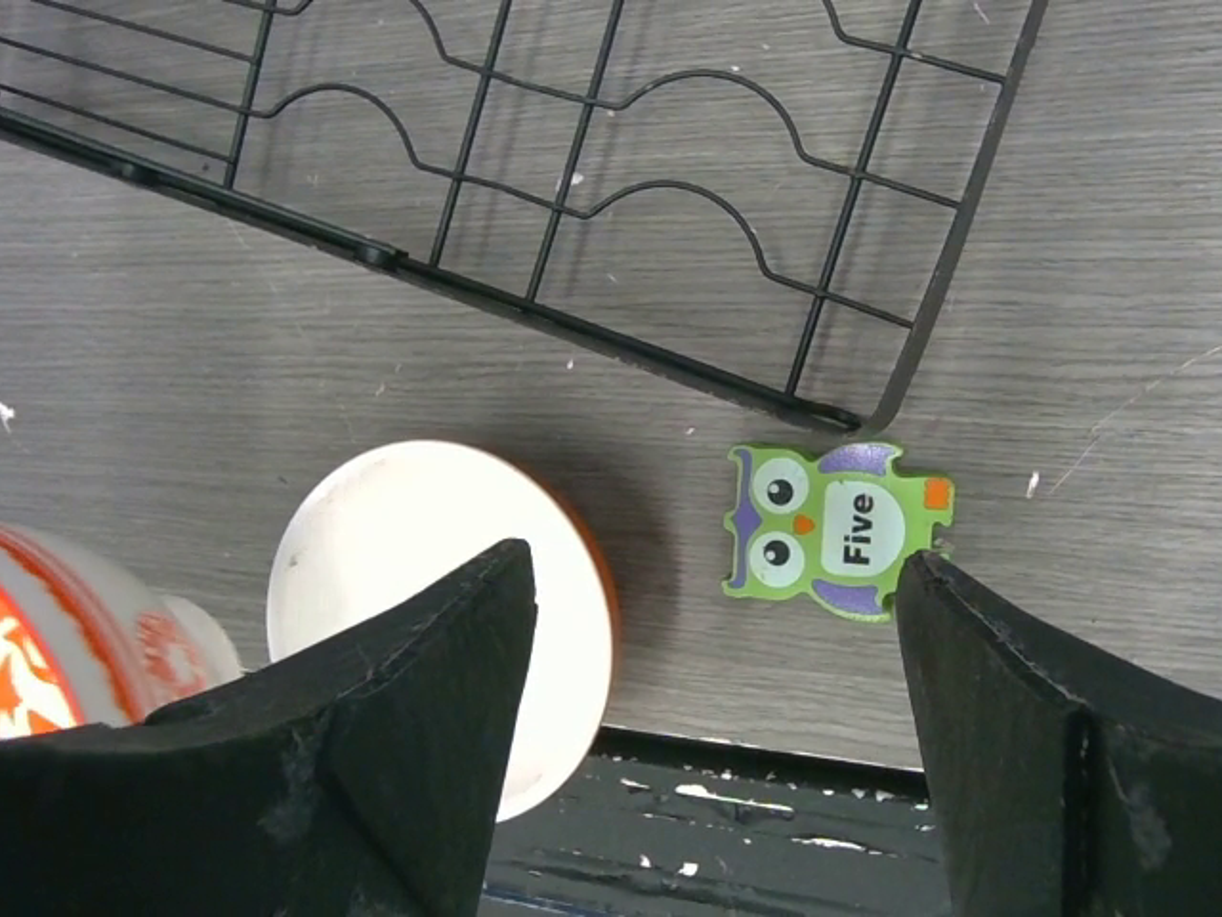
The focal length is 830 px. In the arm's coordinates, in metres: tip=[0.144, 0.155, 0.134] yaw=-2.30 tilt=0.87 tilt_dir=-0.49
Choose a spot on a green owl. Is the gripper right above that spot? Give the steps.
Green owl: at (827, 524)
Spot straight below the gripper: (816, 516)
Gap right in the picture: about 0.003 m
Gap up in the picture: about -0.002 m
Picture right, in the arm's axes = (cos(yaw), sin(yaw)) = (cos(-2.30), sin(-2.30)) = (-0.666, -0.746)
Picture up, in the arm's axes = (-sin(yaw), cos(yaw)) = (0.746, -0.666)
Move = gap right * picture right + gap up * picture up = 0.003 * (-0.666, -0.746) + (-0.002) * (0.746, -0.666) = (-0.003, -0.001) m
New position = tip + move = (0.144, 0.155) + (-0.003, -0.001) = (0.141, 0.154) m
Distance to move = sqrt((-0.003)^2 + (-0.001)^2) = 0.003 m
Lined up (within 0.02 m)? 0.003 < 0.02, so yes
